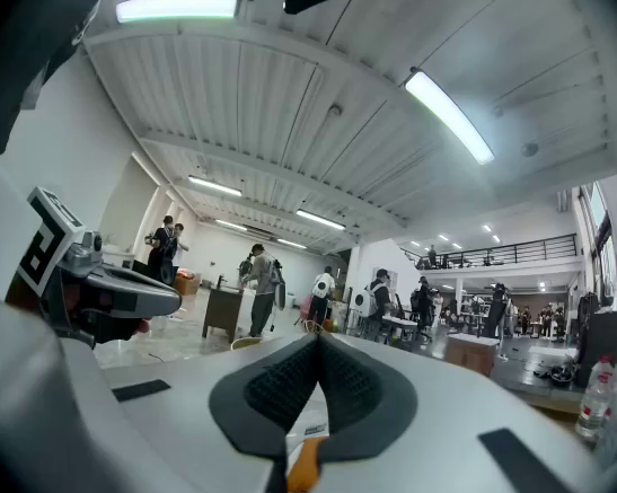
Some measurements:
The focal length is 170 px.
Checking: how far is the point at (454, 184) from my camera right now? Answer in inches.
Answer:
76.7 inches
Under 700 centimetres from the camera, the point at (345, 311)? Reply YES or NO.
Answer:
YES
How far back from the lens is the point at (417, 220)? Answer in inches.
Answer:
123.9 inches
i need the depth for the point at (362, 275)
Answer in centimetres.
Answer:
477.6 centimetres
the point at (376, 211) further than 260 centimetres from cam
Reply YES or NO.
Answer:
YES
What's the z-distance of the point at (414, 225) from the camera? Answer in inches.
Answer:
126.2 inches
